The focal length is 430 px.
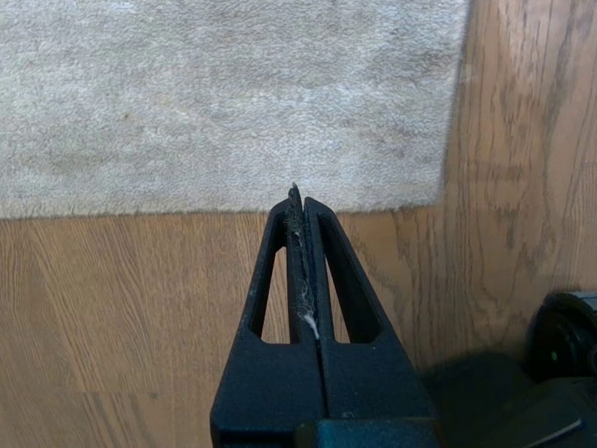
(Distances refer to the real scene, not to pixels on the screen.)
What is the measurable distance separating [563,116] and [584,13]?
9.5 centimetres

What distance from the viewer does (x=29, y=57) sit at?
414 mm

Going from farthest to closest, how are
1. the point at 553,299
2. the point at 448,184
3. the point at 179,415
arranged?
the point at 179,415
the point at 553,299
the point at 448,184

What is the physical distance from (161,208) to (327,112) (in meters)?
0.213

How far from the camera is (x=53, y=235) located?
50.0cm

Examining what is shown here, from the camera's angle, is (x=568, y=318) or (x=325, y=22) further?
(x=568, y=318)

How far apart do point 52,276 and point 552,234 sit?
2.010 ft

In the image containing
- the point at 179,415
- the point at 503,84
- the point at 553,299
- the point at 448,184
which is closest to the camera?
the point at 503,84

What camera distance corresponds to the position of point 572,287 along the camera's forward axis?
54.6 cm

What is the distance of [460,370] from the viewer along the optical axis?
558 millimetres

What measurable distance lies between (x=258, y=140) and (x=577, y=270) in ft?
1.355

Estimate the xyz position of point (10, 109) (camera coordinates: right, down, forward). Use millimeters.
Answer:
(-309, -123, 434)

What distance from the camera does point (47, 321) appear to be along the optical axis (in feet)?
1.800

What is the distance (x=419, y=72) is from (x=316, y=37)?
10.5 cm

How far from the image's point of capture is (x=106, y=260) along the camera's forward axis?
1.685ft

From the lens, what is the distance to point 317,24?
412 millimetres

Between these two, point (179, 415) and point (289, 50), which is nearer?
point (289, 50)

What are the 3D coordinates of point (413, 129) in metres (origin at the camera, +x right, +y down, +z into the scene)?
(0.116, -0.096, 0.445)

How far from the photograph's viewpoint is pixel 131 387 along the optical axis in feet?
1.942

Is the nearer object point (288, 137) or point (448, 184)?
point (288, 137)

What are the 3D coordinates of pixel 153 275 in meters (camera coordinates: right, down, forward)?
(-0.183, 0.065, 0.523)

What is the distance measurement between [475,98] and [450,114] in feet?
0.099

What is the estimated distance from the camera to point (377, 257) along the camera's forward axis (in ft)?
1.720
